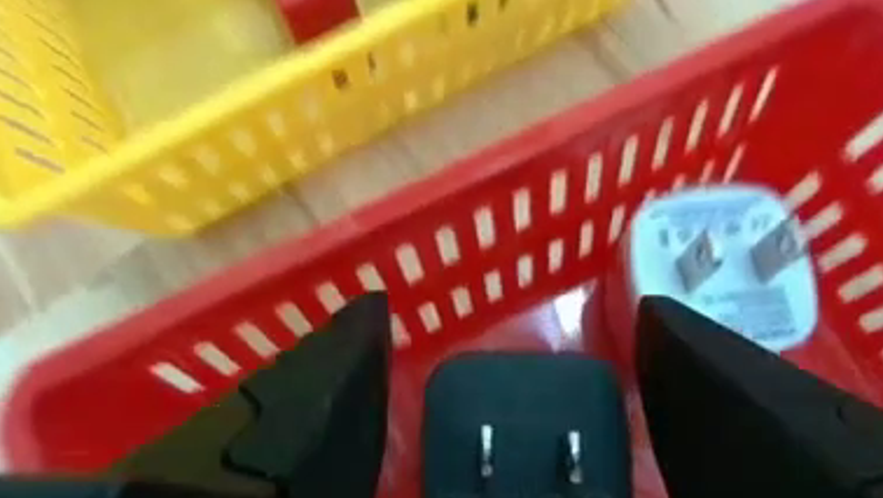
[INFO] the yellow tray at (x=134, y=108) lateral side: Left.
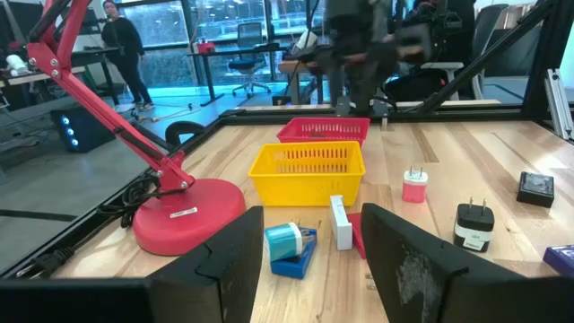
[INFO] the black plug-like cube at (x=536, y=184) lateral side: Right.
